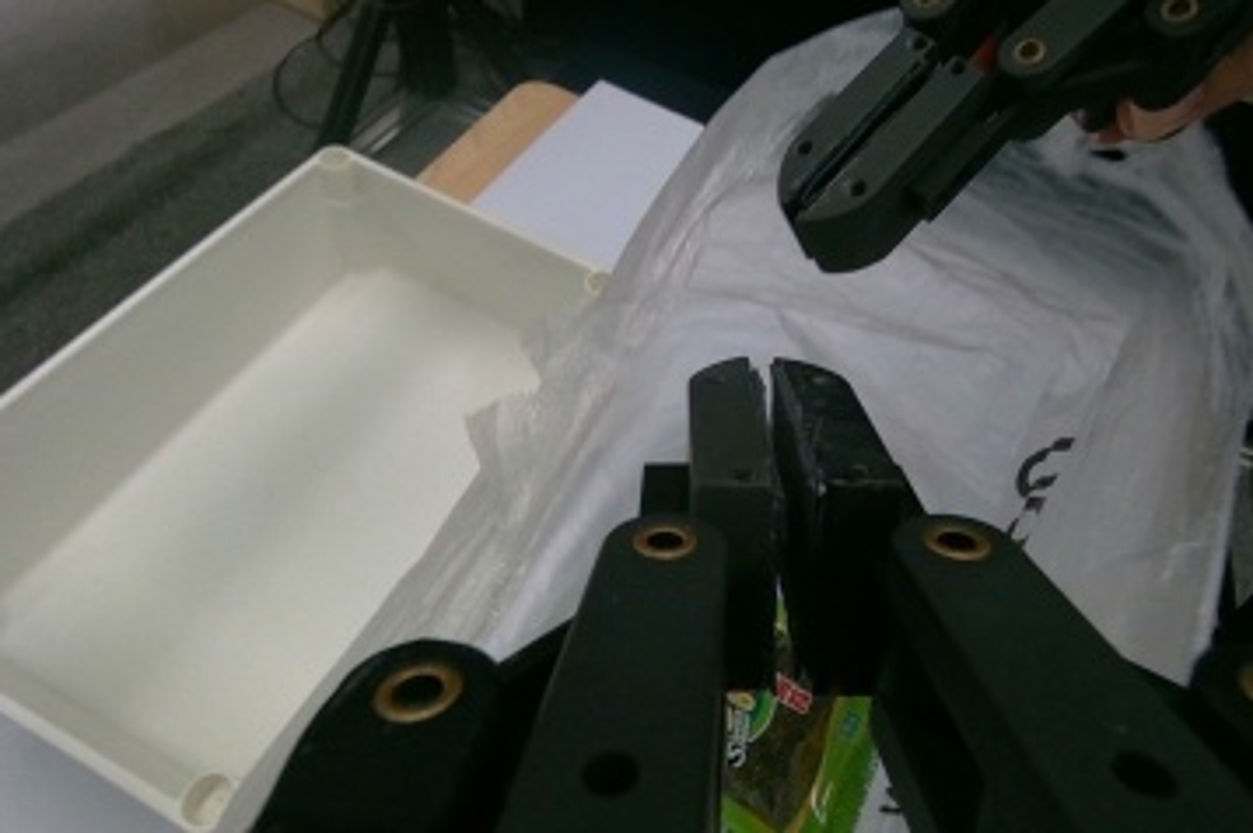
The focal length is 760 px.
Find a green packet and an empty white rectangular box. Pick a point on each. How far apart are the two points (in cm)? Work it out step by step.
Green packet: pixel (803, 757), depth ≈ 34.4 cm
Empty white rectangular box: pixel (208, 519), depth ≈ 38.7 cm
Offset across the image ≈ 31.5 cm
Depth offset = 38.7 − 34.4 = 4.3 cm
Distance = √(offset across the image² + depth offset²) = √(31.5² + 4.3²) = 31.8 cm
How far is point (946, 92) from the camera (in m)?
0.129
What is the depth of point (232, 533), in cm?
38.5
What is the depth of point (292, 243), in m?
0.431
